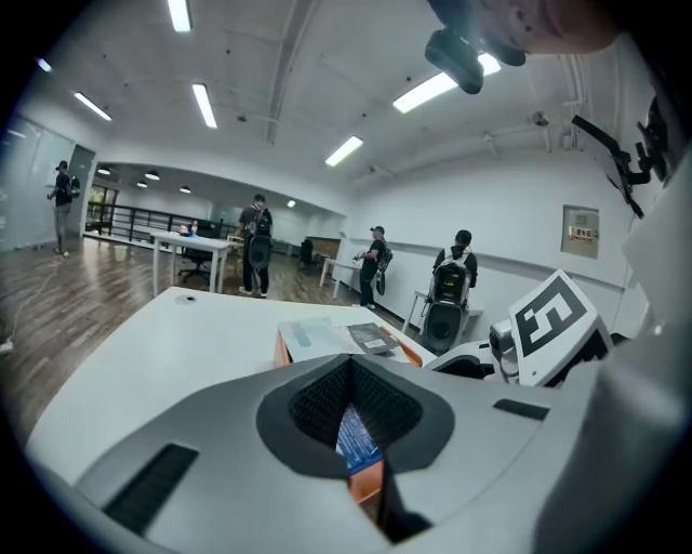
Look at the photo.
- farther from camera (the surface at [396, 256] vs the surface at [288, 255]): The surface at [288, 255].
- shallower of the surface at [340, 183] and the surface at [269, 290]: The surface at [269, 290].
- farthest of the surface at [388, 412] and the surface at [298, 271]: The surface at [298, 271].
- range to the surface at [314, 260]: 5.6 meters.
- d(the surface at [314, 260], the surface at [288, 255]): 0.9 meters.
